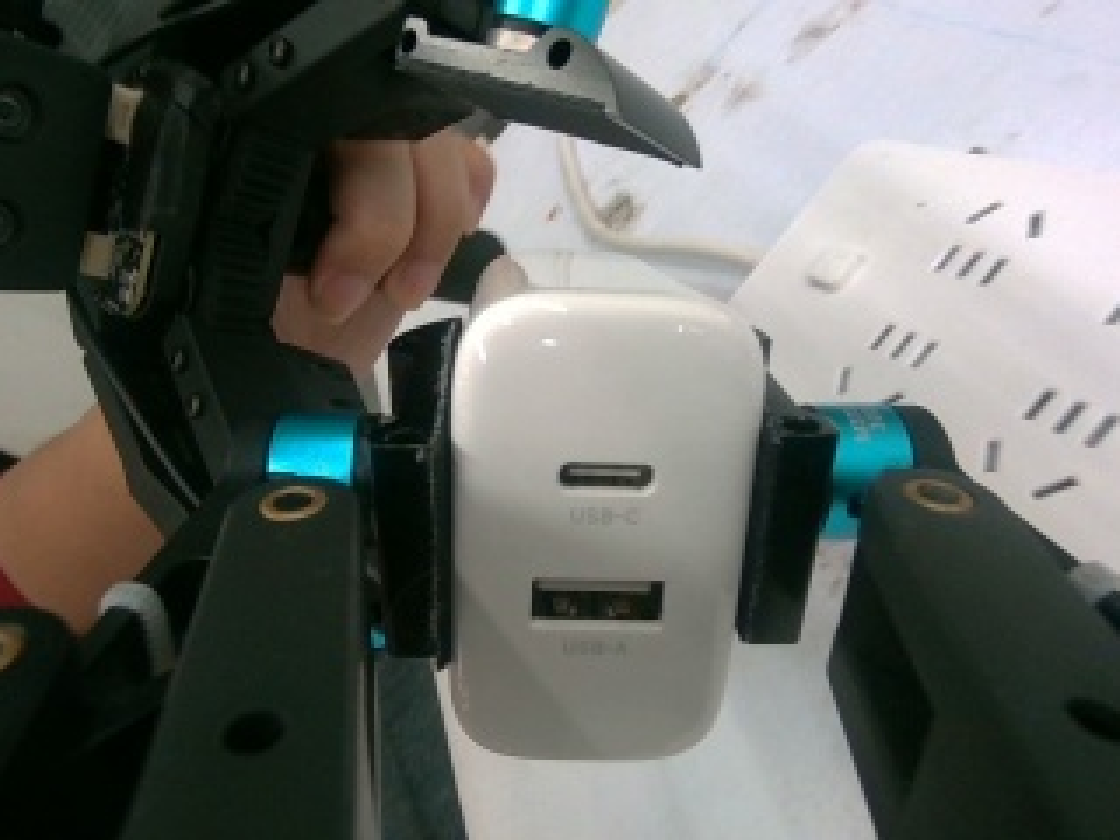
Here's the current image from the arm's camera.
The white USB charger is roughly 3.4 centimetres across.
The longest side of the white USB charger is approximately 5.9 centimetres.
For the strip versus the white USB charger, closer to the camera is the white USB charger.
